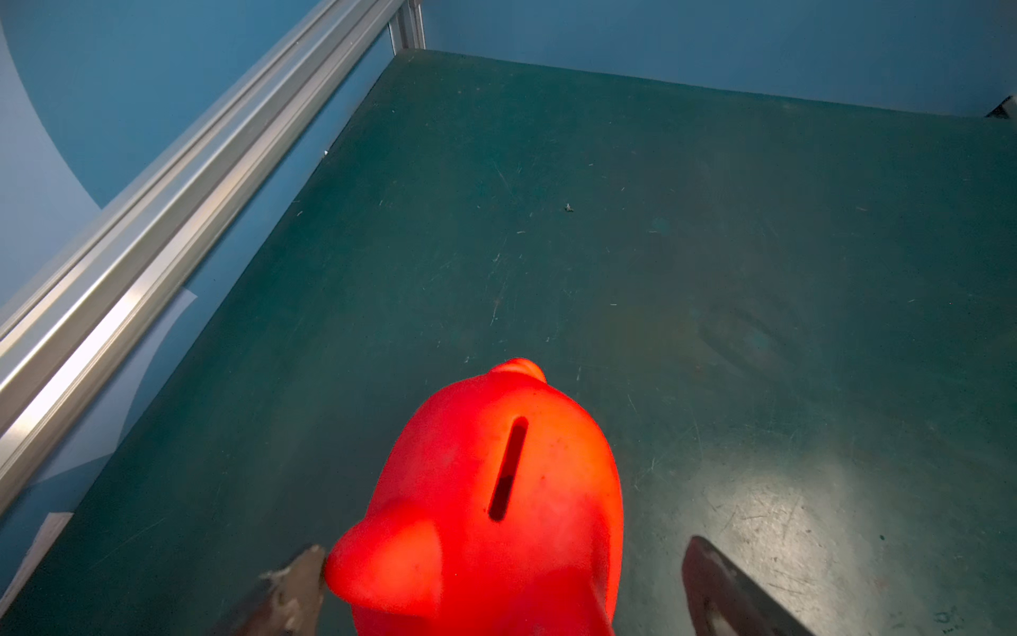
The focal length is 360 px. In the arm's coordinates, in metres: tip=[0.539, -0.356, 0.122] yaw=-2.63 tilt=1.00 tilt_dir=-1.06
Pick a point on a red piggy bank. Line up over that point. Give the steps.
Red piggy bank: at (482, 548)
Where the gripper would land: (503, 531)
Error right in the image ~ -0.005 m
Error up in the image ~ -0.004 m
Image right, in the arm's axes = (cos(yaw), sin(yaw)) = (cos(-2.63), sin(-2.63)) = (-0.872, -0.490)
Image up, in the arm's axes = (-sin(yaw), cos(yaw)) = (0.490, -0.872)
Move = error right * image right + error up * image up = -0.005 * (-0.872, -0.490) + (-0.004) * (0.490, -0.872) = (0.002, 0.006) m
Goal = tip + move = (0.539, -0.356) + (0.002, 0.006) = (0.541, -0.350) m
Distance to move = sqrt(0.002**2 + 0.006**2) = 0.006 m
Lined up to begin with (within 0.02 m)? 0.006 < 0.02, so yes
